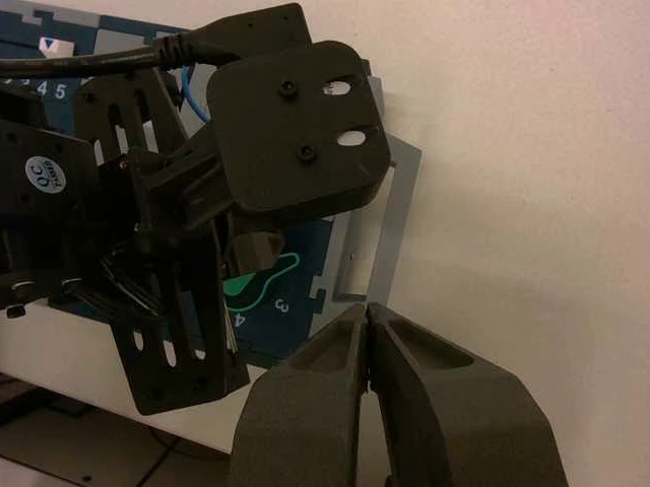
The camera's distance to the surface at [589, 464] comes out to 33.8 centimetres.
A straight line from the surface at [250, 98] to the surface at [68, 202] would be 6.0 centimetres long.
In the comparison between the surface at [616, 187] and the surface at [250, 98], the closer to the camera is the surface at [250, 98].
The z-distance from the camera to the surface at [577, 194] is 33.3 centimetres.
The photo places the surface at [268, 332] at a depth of 29.7 centimetres.
